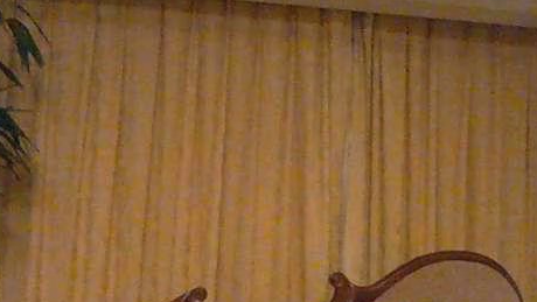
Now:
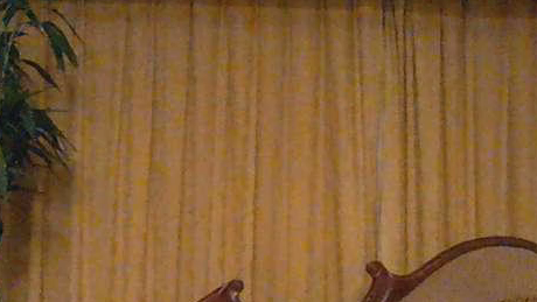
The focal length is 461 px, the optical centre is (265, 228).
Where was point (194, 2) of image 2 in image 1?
[165, 8]
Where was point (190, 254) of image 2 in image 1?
[154, 261]
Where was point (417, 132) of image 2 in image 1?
[381, 147]
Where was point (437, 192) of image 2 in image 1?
[399, 207]
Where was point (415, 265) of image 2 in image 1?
[376, 277]
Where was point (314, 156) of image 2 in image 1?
[281, 167]
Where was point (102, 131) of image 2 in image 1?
[66, 132]
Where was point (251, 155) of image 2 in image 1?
[218, 163]
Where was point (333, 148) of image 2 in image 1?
[300, 159]
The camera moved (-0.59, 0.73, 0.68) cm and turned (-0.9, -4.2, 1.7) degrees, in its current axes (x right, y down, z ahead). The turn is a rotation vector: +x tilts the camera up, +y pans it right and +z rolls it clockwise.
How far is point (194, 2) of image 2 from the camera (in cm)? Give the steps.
Same point in image 1: (165, 8)
Lens distortion: small
Corrected for the turn = (165, 8) rotated by (0.9, 4.2, -1.7) degrees = (193, 5)
Disparity in y = 5 − 2 = 3 px, too small to triangulate
Depth ≈ 236.9 cm
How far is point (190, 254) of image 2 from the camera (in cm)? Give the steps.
Same point in image 1: (154, 261)
Lens distortion: small
Corrected for the turn = (154, 261) rotated by (0.9, 4.2, -1.7) degrees = (190, 256)
Disparity in y = 256 − 254 = 2 px, too small to triangulate
Depth ≈ 234.6 cm
